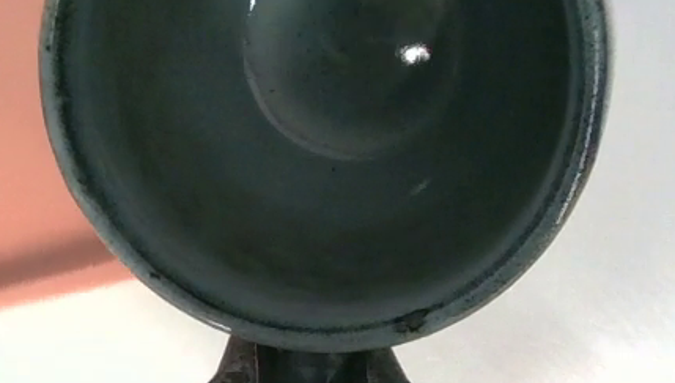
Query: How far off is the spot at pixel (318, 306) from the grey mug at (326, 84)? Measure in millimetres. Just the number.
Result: 45
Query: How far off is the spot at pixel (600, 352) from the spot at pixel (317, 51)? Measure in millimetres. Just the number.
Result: 176
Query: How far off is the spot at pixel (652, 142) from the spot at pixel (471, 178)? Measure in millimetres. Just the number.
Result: 141
